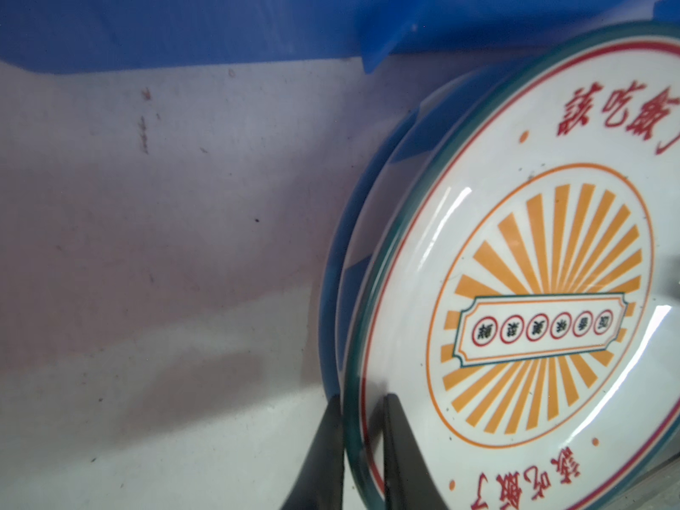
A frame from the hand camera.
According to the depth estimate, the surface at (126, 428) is 0.107 m from the camera.
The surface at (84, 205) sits 0.090 m from the camera.
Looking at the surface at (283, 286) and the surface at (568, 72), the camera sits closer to the surface at (568, 72).
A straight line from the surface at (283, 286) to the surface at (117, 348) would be 0.056 m long.
